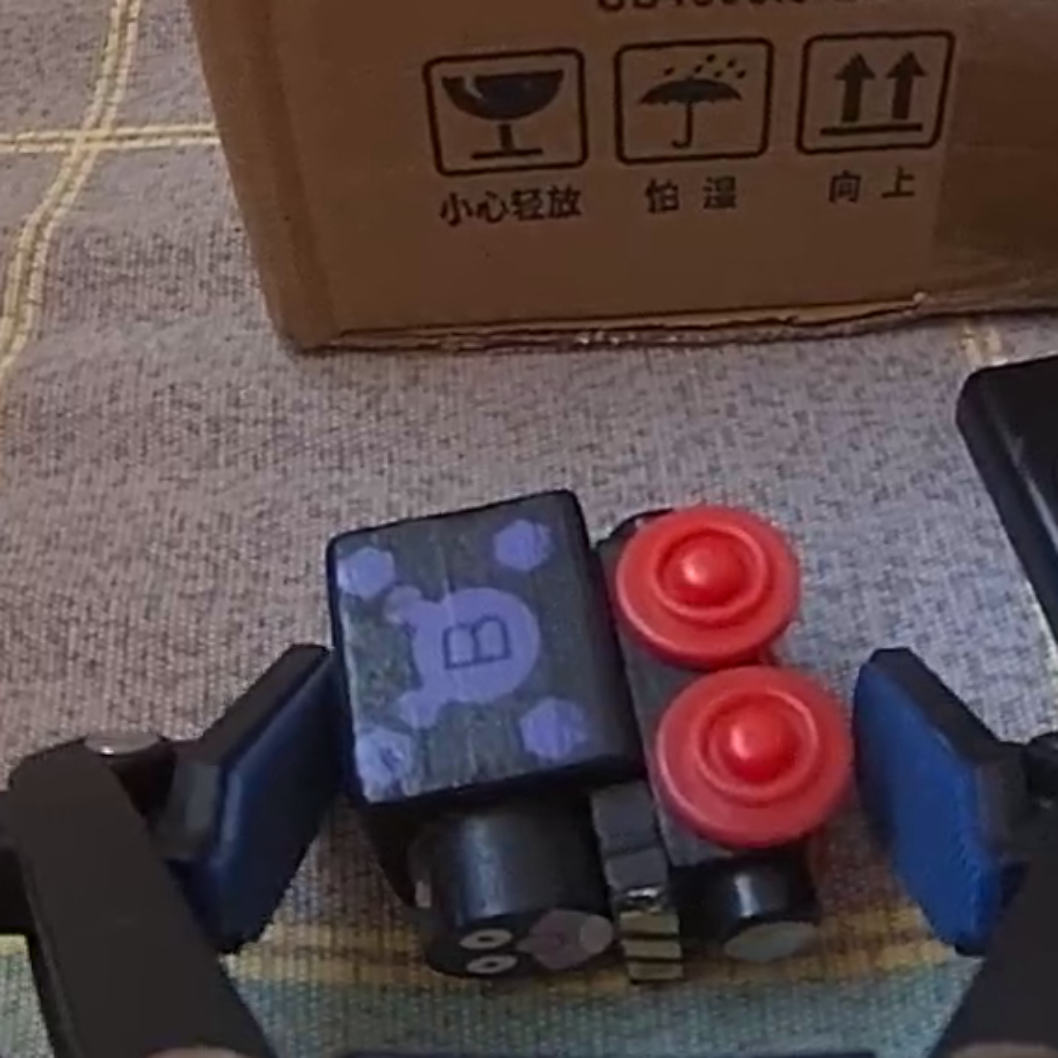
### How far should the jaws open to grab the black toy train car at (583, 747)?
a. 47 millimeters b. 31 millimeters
a

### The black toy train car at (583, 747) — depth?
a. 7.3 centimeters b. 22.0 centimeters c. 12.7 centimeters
c

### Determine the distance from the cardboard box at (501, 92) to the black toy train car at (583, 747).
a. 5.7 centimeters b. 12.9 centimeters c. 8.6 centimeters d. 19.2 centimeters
c

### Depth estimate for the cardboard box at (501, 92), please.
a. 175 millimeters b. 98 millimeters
a

